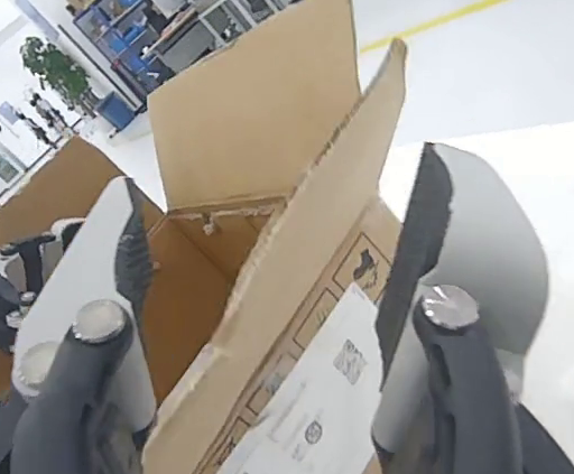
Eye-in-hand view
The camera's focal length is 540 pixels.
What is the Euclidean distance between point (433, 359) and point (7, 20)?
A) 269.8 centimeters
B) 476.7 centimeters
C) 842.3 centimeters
C)

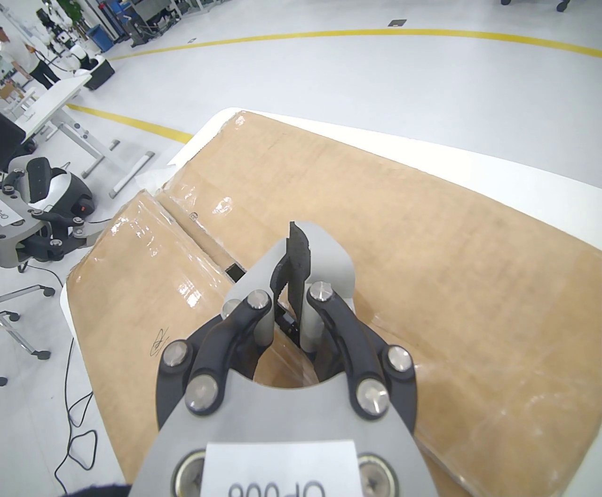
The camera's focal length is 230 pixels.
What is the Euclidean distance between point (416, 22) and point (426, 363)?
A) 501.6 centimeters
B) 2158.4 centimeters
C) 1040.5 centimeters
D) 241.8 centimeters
D)

